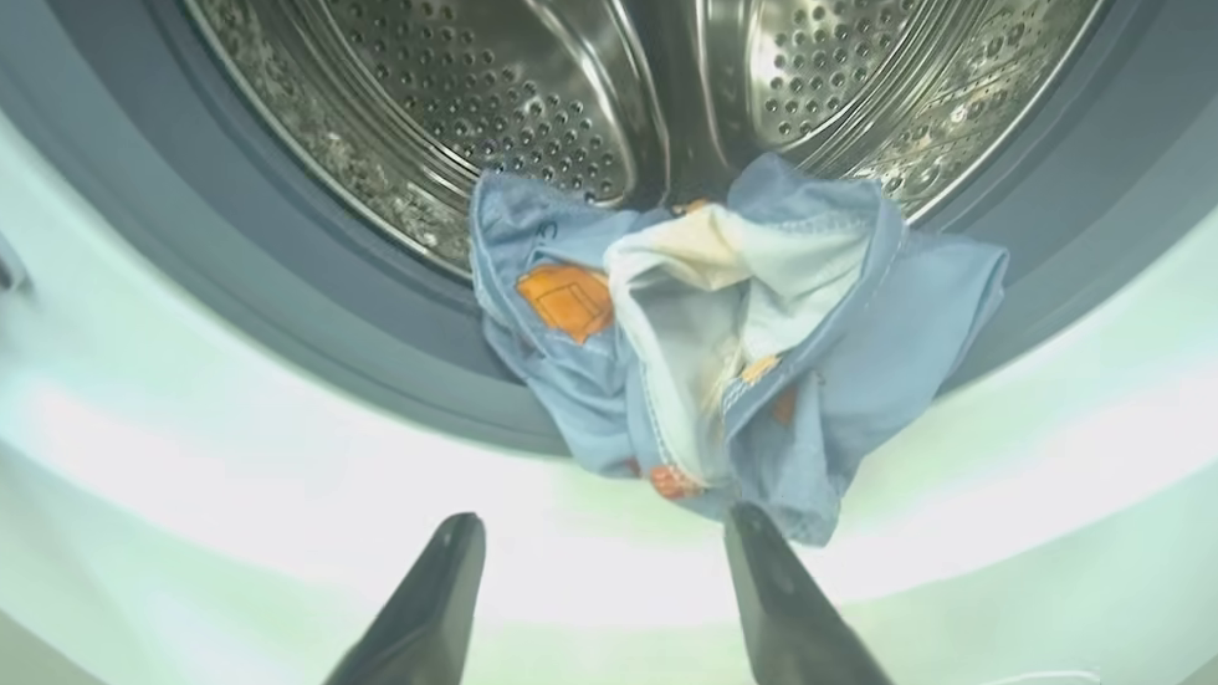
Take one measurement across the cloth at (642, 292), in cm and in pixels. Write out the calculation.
True size ~ 15.6 cm
Opposite edges: (471, 225), (928, 404)
Size in the image = sqrt((928 - 471)**2 + (404 - 225)**2) = 491 px
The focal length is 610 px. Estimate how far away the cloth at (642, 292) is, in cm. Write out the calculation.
Depth = focal length * true size / size in the image = 610 * 15.6 / 491 = 19.4 cm
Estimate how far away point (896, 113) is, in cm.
45.2
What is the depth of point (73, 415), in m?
0.185
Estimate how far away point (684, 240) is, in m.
0.168
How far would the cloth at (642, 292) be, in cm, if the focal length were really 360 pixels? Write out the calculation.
Depth = focal length * true size / size in the image = 360 * 15.6 / 491 = 11.4 cm
